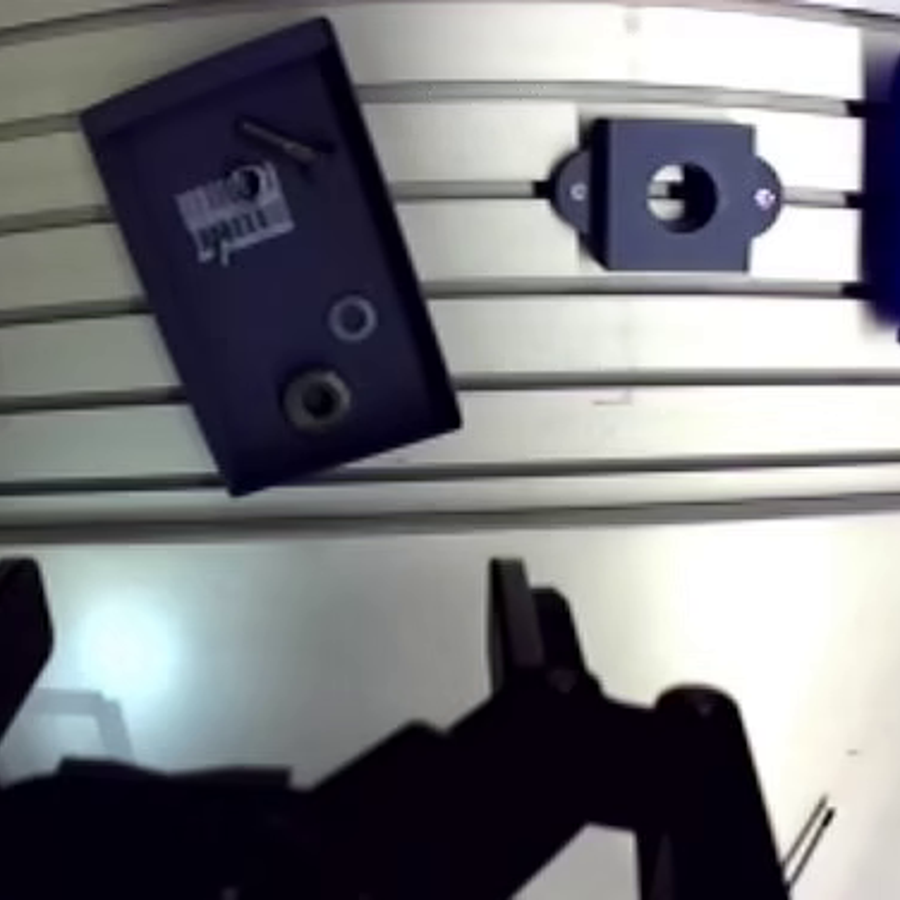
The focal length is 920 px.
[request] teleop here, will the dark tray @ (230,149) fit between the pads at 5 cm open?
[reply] No
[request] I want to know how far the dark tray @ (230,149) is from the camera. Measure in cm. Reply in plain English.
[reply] The dark tray @ (230,149) sits about 41.7 cm away.
